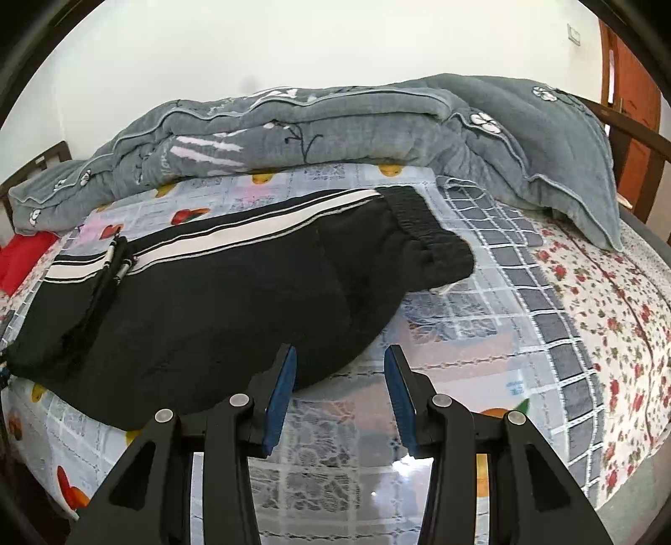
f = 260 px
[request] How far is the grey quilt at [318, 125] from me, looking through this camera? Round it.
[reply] Approximately 0.39 metres
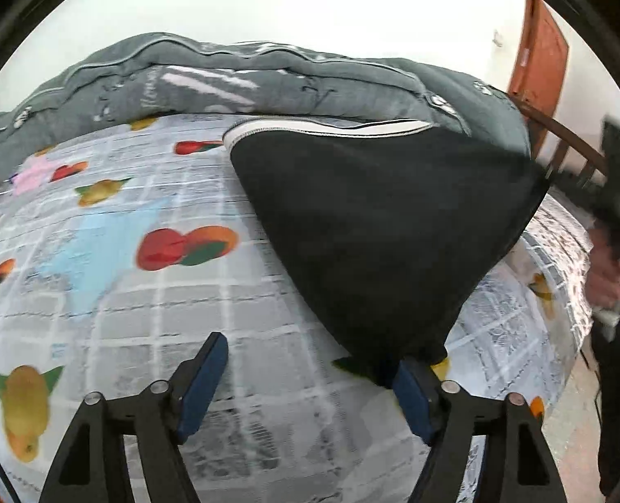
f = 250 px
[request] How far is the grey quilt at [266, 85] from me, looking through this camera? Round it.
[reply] Approximately 0.38 metres
